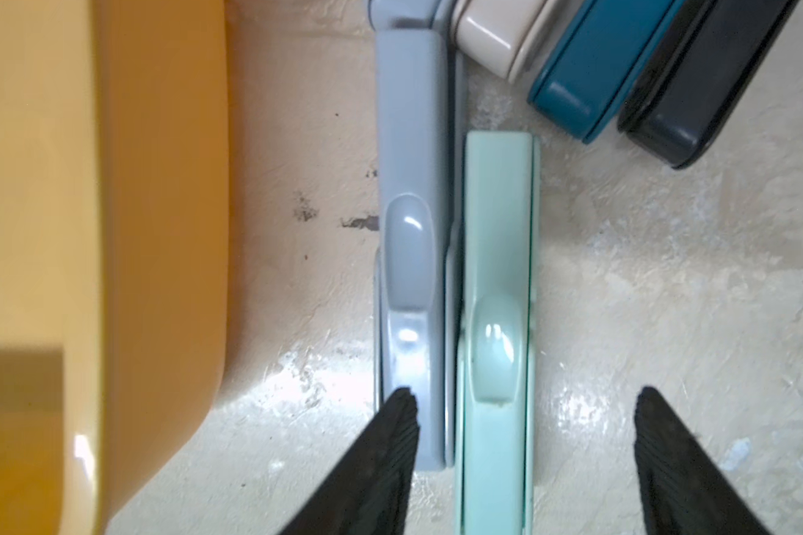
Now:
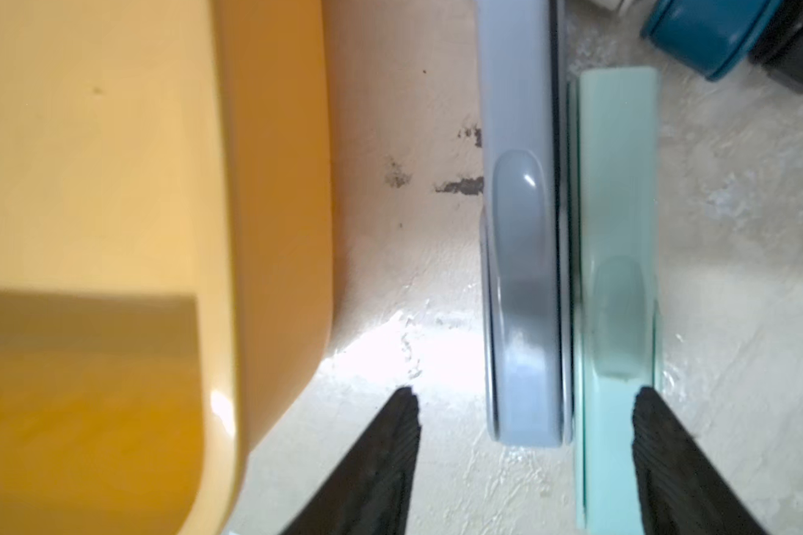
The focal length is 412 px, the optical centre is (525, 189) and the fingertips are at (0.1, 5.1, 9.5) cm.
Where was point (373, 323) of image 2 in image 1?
[272, 353]
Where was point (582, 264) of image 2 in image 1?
[465, 299]
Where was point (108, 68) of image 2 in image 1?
out of view
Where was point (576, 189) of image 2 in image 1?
[463, 232]
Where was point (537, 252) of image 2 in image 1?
[425, 288]
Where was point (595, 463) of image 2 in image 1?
[474, 485]
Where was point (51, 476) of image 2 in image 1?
out of view
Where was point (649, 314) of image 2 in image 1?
[522, 344]
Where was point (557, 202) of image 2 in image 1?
[446, 242]
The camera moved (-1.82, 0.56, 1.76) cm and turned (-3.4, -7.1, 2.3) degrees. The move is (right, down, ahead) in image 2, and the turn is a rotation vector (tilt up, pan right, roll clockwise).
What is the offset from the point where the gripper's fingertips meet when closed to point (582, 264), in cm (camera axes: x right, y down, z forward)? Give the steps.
Same point in image 1: (465, 299)
Lens distortion: small
With the camera's turn undone = (465, 299) rotated by (3.4, 7.1, -2.3) degrees = (521, 273)
Parallax in x = 521 − 582 = -61 px
Pixels from centre = 521 − 525 = -4 px
Depth = (focal length × move right − pixels from centre × move ahead) ÷ parallax = (412 × (-1.82) − (-4) × 1.76) ÷ (-61) = (-749.84 − (-7.04)) ÷ (-61) = -742.8 ÷ (-61) = 12.2 cm
Right of the camera = (x − centre x) × depth ÷ focal length = (582 − 525) × 12.2 ÷ 412 = 1.7 cm
Down from the camera = (y − centre y) × depth ÷ focal length = (264 − 189) × 12.2 ÷ 412 = 2.2 cm
From the fingertips = (right, down, depth) − fingertips = (1.7, 2.2, 12.2) − (0.1, 5.1, 9.5) = (1.6, -2.9, 2.7) cm
Would the fingertips close on that exact spot? no
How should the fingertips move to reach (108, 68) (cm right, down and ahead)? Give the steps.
Same point in image 1: out of view, so can't triangulate
Estimated depth ≈ 16.2 cm
Right of the camera ≈ -16.5 cm
Down from the camera ≈ -4.5 cm
From the fingertips = (right, down, depth) − fingertips = (-16.5, -4.5, 16.2) − (0.1, 5.1, 9.5) = (-16.6, -9.6, 6.7) cm
Would the fingertips close on that exact spot? no
